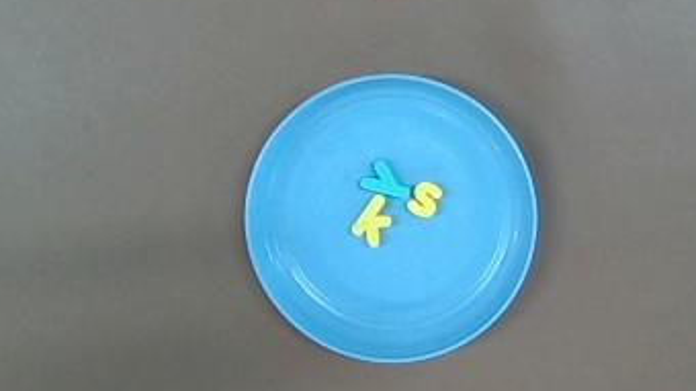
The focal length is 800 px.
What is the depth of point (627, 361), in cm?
56.9
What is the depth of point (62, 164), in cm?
55.9
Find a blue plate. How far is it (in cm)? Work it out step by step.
Pixel: (410, 297)
Opposite edges: (246, 219), (537, 219)
Size in pixels = 537 - 246 = 291 px
Actual size ≈ 19.8 cm
Distance from the camera = focal length × actual size / size in pixels = 800 × 19.8 / 291 = 54.4 cm
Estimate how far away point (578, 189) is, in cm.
55.8
